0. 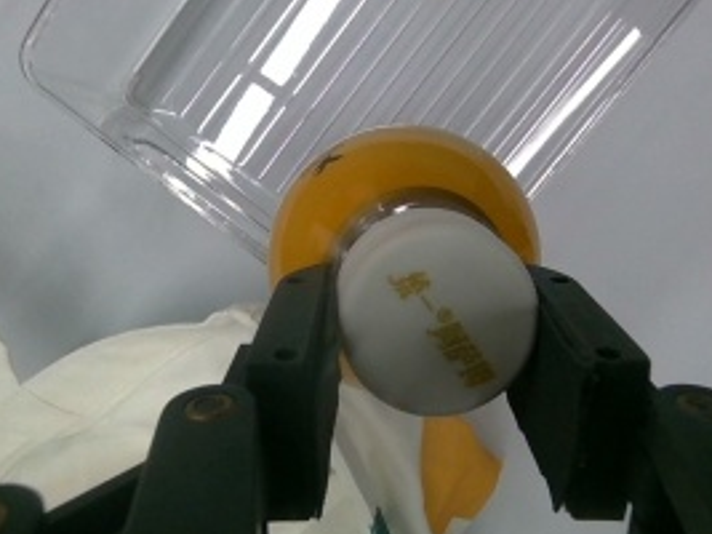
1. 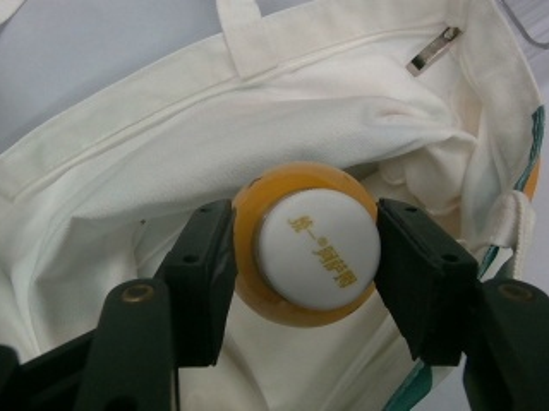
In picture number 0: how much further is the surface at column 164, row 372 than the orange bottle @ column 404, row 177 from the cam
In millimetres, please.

It's 109 millimetres deeper.

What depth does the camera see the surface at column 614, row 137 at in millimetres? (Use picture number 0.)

That's 260 millimetres.

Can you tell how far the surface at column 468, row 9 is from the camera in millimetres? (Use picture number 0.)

Somewhere near 249 millimetres.

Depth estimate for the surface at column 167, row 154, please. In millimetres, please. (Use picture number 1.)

Estimated at 167 millimetres.

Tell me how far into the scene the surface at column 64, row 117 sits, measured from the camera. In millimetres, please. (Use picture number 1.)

Approximately 206 millimetres.

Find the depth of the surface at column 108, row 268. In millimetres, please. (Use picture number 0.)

I'd estimate 270 millimetres.

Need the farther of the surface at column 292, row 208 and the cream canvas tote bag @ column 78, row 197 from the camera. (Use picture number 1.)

The cream canvas tote bag @ column 78, row 197 is farther.

